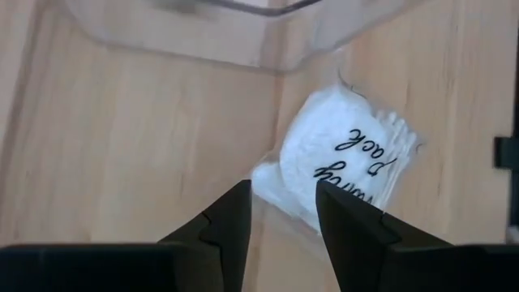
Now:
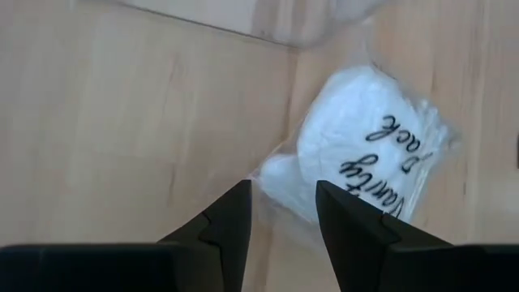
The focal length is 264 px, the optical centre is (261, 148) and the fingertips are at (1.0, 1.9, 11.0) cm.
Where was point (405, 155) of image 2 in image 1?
[371, 161]
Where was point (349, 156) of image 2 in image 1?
[321, 163]
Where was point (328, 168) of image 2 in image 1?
[304, 173]
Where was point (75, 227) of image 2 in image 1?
[106, 226]
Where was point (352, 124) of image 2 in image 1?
[324, 137]
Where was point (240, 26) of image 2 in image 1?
[234, 59]
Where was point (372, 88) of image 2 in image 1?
[342, 106]
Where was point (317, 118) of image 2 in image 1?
[296, 133]
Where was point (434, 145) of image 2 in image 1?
[399, 151]
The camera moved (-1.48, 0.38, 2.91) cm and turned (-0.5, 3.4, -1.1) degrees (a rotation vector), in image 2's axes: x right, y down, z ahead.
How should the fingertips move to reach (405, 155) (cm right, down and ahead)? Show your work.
Match in image 1: (371, 161)
Lens distortion: small
With the camera's turn undone = (371, 161) rotated by (0.5, -3.4, 1.1) degrees = (353, 160)
Shift in x = 353 − 405 = -52 px
Pixels from centre = 353 − 261 = 92 px
Depth = (focal length × move right − pixels from centre × move ahead) ÷ shift = (264 × (-1.48) − 92 × 2.91) ÷ (-52) = (-390.72 − 267.72) ÷ (-52) = -658.44 ÷ (-52) = 12.7 cm
Right of the camera = (x − centre x) × depth ÷ focal length = (405 − 261) × 12.7 ÷ 264 = 6.9 cm
Down from the camera = (y − centre y) × depth ÷ focal length = (155 − 148) × 12.7 ÷ 264 = 0.3 cm
From the fingertips = (right, down, depth) − fingertips = (6.9, 0.3, 12.7) − (1.0, 1.9, 11.0) = (5.9, -1.6, 1.7) cm
Between the fingers? no
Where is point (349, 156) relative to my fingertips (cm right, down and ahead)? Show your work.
Match in image 1: (321, 163)
Lens distortion: small
With the camera's turn undone = (321, 163) rotated by (0.5, -3.4, 1.1) degrees = (304, 162)
Shift in x = 304 − 349 = -45 px
Pixels from centre = 304 − 261 = 43 px
Depth = (focal length × move right − pixels from centre × move ahead) ÷ shift = (264 × (-1.48) − 43 × 2.91) ÷ (-45) = (-390.72 − 125.13) ÷ (-45) = -515.85 ÷ (-45) = 11.5 cm
Right of the camera = (x − centre x) × depth ÷ focal length = (349 − 261) × 11.5 ÷ 264 = 3.8 cm
Down from the camera = (y − centre y) × depth ÷ focal length = (156 − 148) × 11.5 ÷ 264 = 0.3 cm
From the fingertips = (right, down, depth) − fingertips = (3.8, 0.3, 11.5) − (1.0, 1.9, 11.0) = (2.8, -1.6, 0.5) cm
Between the fingers? maybe
